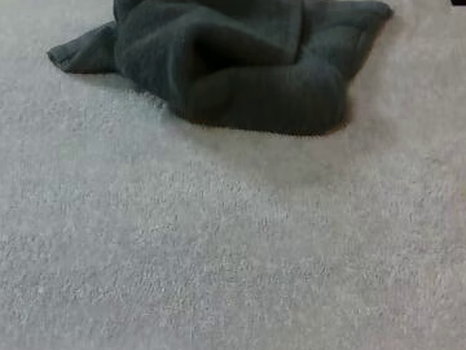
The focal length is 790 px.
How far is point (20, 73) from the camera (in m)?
0.59
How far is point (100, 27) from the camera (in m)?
0.58
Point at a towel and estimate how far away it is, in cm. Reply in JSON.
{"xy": [237, 55], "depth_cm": 49.8}
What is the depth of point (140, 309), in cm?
41.8
